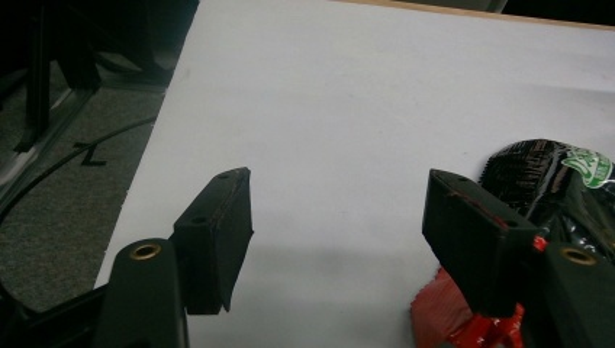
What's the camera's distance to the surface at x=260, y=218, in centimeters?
14.1 cm
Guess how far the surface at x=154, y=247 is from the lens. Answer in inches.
2.6 in
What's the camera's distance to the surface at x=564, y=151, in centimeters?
15.8 cm
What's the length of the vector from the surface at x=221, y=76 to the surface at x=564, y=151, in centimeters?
20.4 cm
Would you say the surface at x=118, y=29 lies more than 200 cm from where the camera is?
no
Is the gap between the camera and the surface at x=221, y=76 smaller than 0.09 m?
no
